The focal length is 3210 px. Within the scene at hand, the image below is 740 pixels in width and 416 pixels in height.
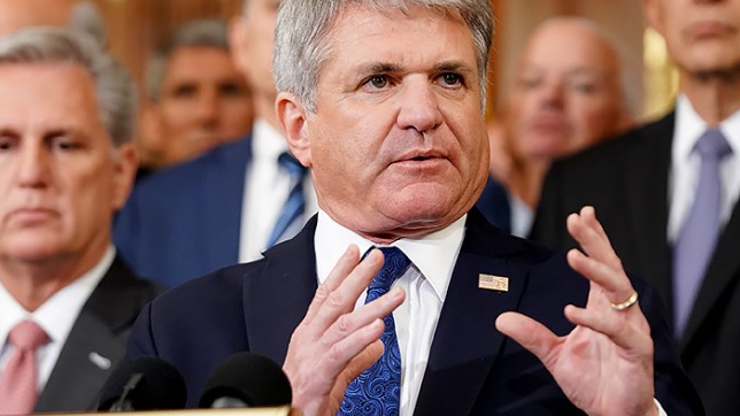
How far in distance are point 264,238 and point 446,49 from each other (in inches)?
148

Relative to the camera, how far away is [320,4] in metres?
5.26

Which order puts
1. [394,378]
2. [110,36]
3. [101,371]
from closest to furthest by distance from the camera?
[394,378], [101,371], [110,36]

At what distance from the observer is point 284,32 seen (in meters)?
5.44

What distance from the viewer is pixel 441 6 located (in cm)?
521

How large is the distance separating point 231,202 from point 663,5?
135cm

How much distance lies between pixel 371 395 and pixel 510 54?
7.46 metres

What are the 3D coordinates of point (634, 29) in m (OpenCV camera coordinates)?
(1.02, -0.69, 12.38)

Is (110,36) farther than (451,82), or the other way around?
(110,36)

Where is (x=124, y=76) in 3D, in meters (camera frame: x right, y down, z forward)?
(-0.60, -0.32, 7.90)

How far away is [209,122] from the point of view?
38.0 feet

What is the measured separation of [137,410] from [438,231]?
1.39m

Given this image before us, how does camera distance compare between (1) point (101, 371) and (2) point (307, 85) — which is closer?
(2) point (307, 85)

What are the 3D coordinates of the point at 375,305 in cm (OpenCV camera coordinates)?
(1, 14, 453)

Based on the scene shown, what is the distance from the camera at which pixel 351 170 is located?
5290 mm

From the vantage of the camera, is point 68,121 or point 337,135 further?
point 68,121

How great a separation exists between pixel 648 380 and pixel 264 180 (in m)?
4.67

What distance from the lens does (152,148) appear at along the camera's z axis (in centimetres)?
1262

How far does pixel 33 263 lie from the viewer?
289 inches

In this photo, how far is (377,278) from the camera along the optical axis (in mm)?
5269

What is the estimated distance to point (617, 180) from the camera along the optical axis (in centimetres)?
838

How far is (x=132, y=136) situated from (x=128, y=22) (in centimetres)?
539

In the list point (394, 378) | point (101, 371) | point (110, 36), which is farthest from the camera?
point (110, 36)
